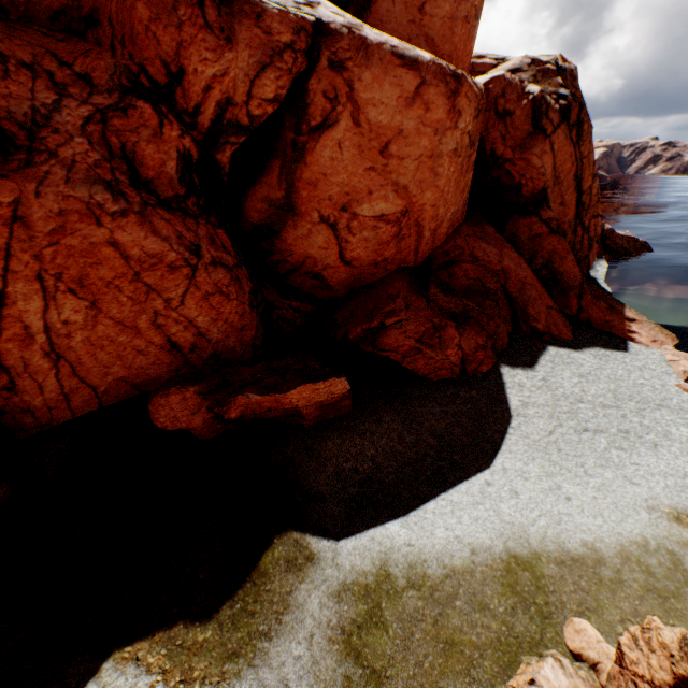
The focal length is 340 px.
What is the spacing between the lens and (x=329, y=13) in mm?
14039

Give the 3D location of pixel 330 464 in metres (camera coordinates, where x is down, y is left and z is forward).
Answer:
(3.74, 0.42, 10.64)

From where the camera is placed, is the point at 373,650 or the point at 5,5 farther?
the point at 5,5

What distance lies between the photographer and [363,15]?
2247 cm

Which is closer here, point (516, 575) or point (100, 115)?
point (516, 575)

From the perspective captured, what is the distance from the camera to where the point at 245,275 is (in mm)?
13992

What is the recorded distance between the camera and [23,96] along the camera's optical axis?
33.2 ft

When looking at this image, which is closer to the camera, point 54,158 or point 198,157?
point 54,158

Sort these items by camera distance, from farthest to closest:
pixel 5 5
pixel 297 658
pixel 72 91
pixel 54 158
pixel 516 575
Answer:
1. pixel 5 5
2. pixel 72 91
3. pixel 54 158
4. pixel 516 575
5. pixel 297 658

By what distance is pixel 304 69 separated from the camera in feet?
43.8

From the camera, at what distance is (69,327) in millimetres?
10852

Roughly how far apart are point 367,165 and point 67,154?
10.8 m

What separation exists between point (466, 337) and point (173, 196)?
12738 millimetres

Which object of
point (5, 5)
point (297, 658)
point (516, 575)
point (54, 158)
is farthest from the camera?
point (5, 5)

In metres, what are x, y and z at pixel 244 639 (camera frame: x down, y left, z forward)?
(6.36, 2.14, 7.41)

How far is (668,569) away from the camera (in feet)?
28.2

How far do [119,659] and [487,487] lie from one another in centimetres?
988

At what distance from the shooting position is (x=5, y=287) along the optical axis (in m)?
9.84

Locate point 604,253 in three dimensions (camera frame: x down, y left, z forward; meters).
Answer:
(-9.47, -27.19, 35.88)

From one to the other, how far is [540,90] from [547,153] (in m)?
3.85

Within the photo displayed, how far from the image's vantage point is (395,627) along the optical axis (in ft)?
25.5

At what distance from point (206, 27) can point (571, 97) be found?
22.5 meters

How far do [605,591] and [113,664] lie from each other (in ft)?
36.0
